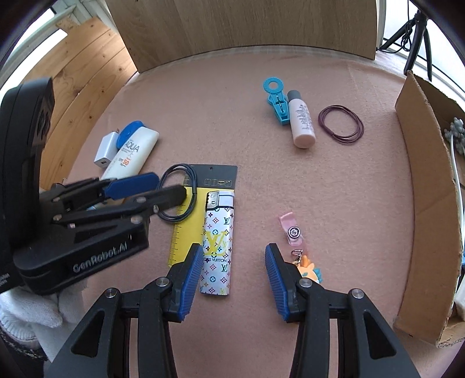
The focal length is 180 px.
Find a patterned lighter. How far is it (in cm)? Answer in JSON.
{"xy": [215, 277], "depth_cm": 12.4}
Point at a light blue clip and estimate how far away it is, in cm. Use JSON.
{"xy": [276, 99], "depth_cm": 15.3}
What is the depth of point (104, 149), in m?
0.201
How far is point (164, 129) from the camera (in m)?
0.206
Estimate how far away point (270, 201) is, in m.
0.142
